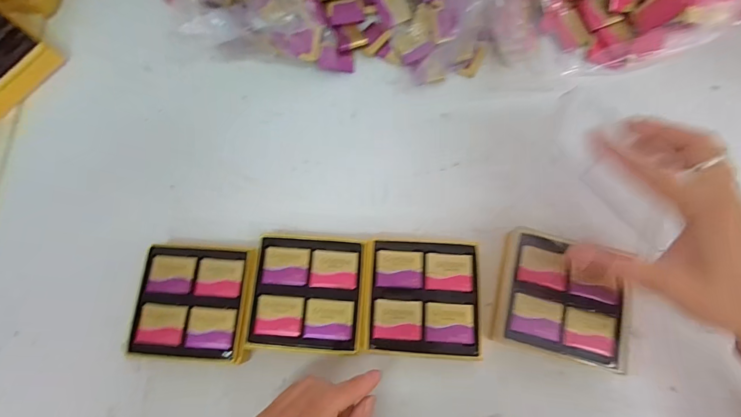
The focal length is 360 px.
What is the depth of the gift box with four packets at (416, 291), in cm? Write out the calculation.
Edges: (422, 240), (423, 356)
Actual size ≈ 10.1 cm
Apparent size = sqrt((423 - 422)^2 + (356 - 240)^2) = 116 px
Depth = focal length * actual size / apparent size = 360 * 10.1 / 116 = 31.3 cm
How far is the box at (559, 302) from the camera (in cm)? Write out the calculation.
Edges: (497, 284), (628, 319)
Actual size ≈ 11.6 cm
Apparent size = sqrt((628 - 497)^2 + (319 - 284)^2) = 136 px
Depth = focal length * actual size / apparent size = 360 * 11.6 / 136 = 30.7 cm
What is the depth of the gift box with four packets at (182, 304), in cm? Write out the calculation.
Edges: (126, 350), (250, 350)
Actual size ≈ 11.1 cm
Apparent size = 250 - 126 = 124 px
Depth = focal length * actual size / apparent size = 360 * 11.1 / 124 = 32.2 cm
